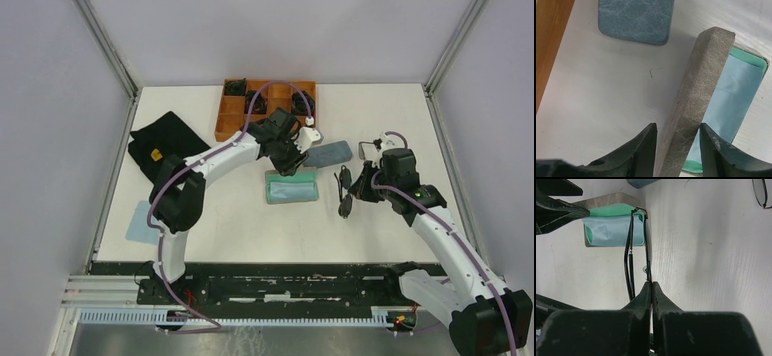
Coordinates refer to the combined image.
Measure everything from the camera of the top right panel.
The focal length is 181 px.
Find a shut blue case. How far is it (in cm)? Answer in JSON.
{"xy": [635, 15], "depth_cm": 16.0}
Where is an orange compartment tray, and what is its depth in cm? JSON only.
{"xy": [543, 47], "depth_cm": 17.4}
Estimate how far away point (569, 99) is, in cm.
21.5
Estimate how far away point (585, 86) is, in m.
0.21
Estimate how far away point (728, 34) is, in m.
0.12
